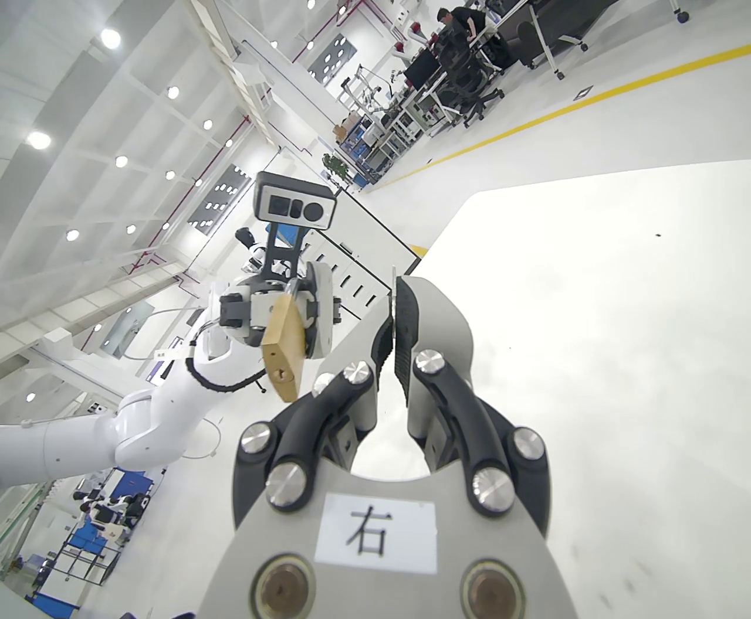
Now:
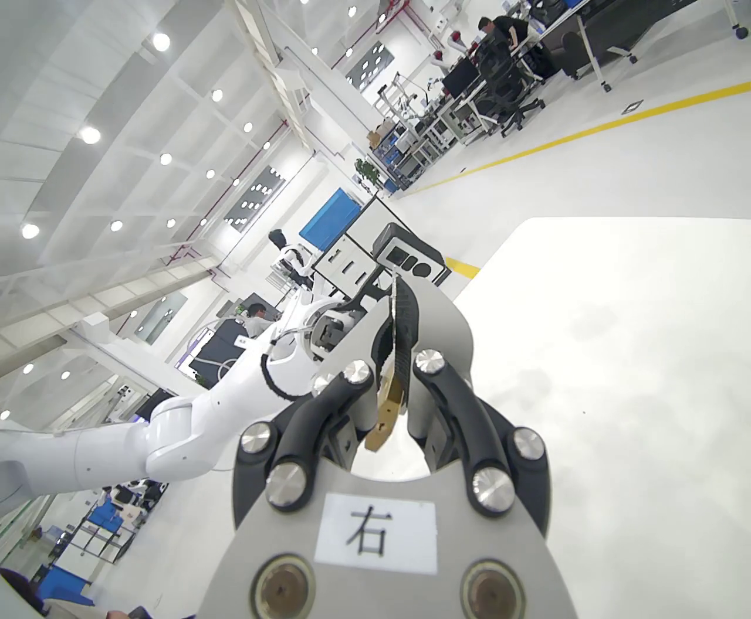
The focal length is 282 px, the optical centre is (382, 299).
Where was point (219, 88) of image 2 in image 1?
[175, 85]
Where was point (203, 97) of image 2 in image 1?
[159, 95]
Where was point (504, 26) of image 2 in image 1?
[462, 17]
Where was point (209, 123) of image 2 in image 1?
[166, 122]
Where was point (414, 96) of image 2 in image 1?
[378, 89]
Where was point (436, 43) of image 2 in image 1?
[398, 35]
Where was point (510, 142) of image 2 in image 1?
[473, 132]
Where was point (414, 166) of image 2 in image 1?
[382, 160]
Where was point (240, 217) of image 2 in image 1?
[205, 219]
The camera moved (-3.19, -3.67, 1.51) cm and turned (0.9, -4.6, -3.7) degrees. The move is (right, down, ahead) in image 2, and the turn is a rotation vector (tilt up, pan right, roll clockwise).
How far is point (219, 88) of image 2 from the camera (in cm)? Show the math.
In image 1: (175, 85)
Lens distortion: too large to triangulate
Estimated depth ~ 396.0 cm
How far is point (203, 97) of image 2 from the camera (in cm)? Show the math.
In image 1: (159, 95)
Lens distortion: too large to triangulate
Estimated depth ~ 382.2 cm
